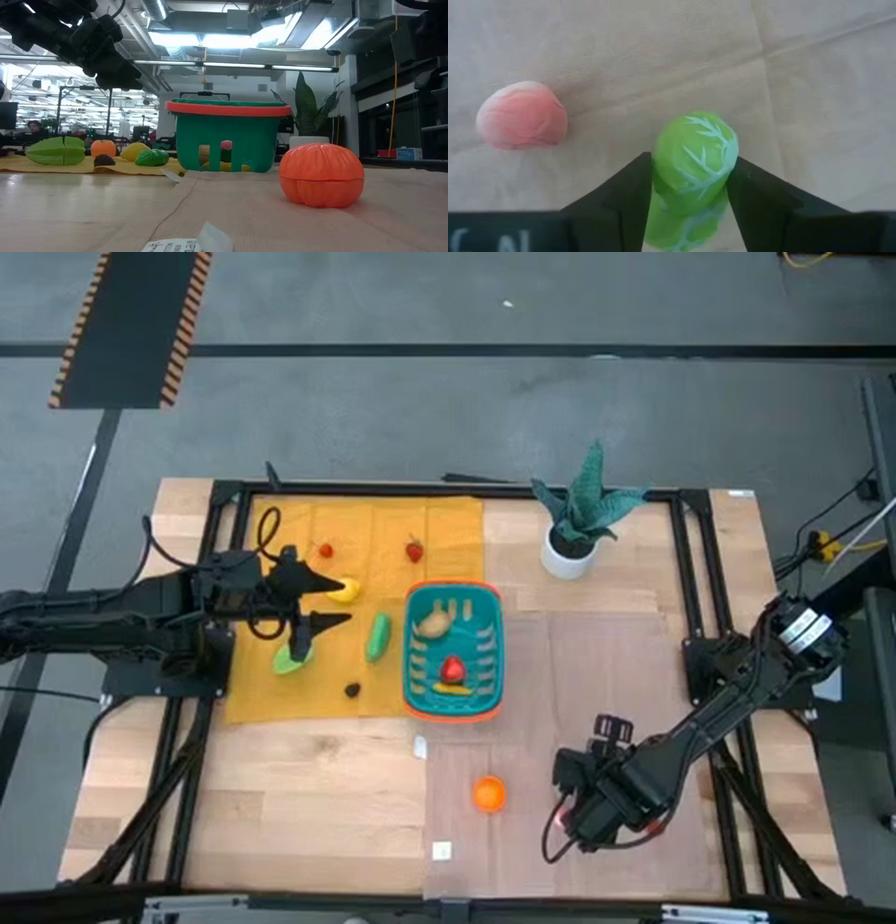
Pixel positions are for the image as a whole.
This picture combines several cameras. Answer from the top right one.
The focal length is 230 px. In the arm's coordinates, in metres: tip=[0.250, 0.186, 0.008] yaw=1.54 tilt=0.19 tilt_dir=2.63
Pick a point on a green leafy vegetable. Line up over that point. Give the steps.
Green leafy vegetable: at (693, 164)
Going straight down, the gripper lands at: (693, 164)
Gap right in the picture ~ -0.003 m
Gap up in the picture ~ 0.007 m
Picture right, in the arm's axes = (cos(yaw), sin(yaw)) = (cos(1.54), sin(1.54)) = (0.031, 1.000)
Picture up, in the arm's axes = (-sin(yaw), cos(yaw)) = (-1.000, 0.031)
Move = gap right * picture right + gap up * picture up = -0.003 * (0.031, 1.000) + 0.007 * (-1.000, 0.031) = (-0.007, -0.003) m
New position = tip + move = (0.250, 0.186) + (-0.007, -0.003) = (0.243, 0.183) m
Length of the move = sqrt((-0.007)**2 + (-0.003)**2) = 0.008 m
Already lined up (within 0.02 m)? 0.008 < 0.02, so yes
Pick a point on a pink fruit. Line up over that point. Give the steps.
Pink fruit: at (521, 115)
Going straight down, the gripper lands at: (693, 164)
Gap right in the picture ~ -0.070 m
Gap up in the picture ~ 0.027 m
Picture right, in the arm's axes = (cos(yaw), sin(yaw)) = (cos(1.54), sin(1.54)) = (0.031, 1.000)
Picture up, in the arm's axes = (-sin(yaw), cos(yaw)) = (-1.000, 0.031)
Move = gap right * picture right + gap up * picture up = -0.070 * (0.031, 1.000) + 0.027 * (-1.000, 0.031) = (-0.029, -0.069) m
New position = tip + move = (0.250, 0.186) + (-0.029, -0.069) = (0.221, 0.117) m
Length of the move = sqrt((-0.029)**2 + (-0.069)**2) = 0.075 m
Already lined up (within 0.02 m)? 0.075 >= 0.02, so no
